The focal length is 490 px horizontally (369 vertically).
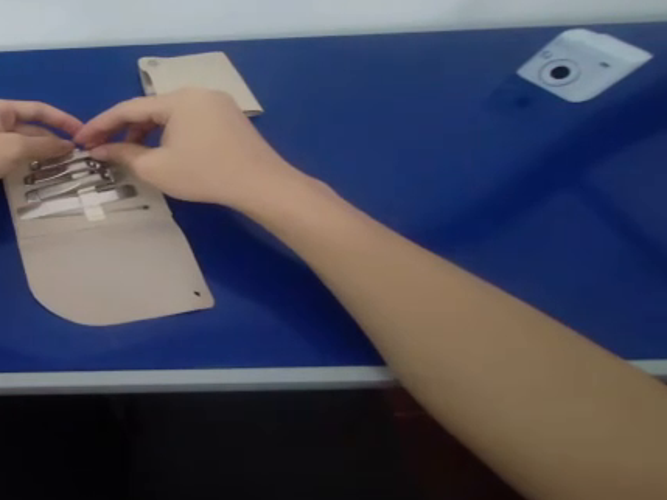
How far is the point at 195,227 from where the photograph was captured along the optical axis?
0.312 meters

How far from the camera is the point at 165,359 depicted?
0.871 ft

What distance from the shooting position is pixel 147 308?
0.271 metres

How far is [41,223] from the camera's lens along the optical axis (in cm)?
27.6

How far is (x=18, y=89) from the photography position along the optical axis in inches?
15.40

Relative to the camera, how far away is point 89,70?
0.416 meters

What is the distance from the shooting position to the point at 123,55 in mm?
427

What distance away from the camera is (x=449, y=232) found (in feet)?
2.365

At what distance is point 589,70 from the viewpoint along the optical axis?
0.496 metres
